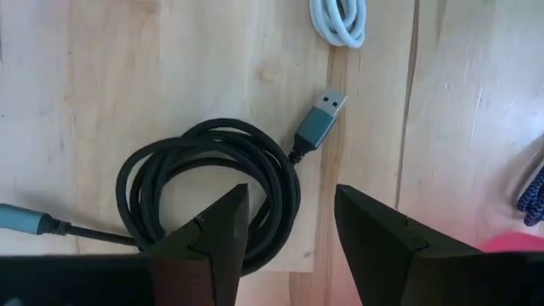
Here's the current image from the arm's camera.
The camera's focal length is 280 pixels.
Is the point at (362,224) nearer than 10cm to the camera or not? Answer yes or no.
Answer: Yes
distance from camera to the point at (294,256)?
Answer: 15.9cm
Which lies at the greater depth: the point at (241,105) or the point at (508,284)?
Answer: The point at (241,105)
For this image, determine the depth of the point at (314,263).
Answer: 16.0cm
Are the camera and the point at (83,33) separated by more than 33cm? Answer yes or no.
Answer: No
